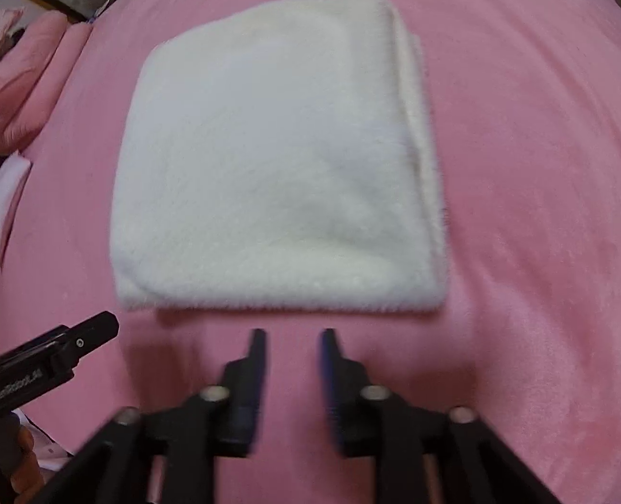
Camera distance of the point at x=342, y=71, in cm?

19.4 centimeters.

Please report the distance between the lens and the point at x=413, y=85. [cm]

17.4 centimeters.

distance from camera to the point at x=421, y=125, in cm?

16.9 centimeters.

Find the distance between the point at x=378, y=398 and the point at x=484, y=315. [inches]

5.1 inches.

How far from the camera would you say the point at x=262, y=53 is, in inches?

9.1 inches.

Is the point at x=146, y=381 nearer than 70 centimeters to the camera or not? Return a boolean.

True

